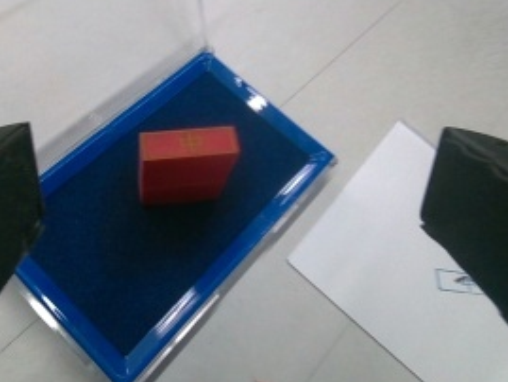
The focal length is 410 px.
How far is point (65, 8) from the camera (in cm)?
22.5
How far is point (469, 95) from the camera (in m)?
0.242
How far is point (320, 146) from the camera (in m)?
0.191
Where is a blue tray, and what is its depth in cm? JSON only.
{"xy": [125, 269], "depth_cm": 15.8}
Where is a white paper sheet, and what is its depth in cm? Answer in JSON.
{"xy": [367, 256], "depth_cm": 18.9}
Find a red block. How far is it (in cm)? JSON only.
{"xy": [187, 156], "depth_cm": 13.8}
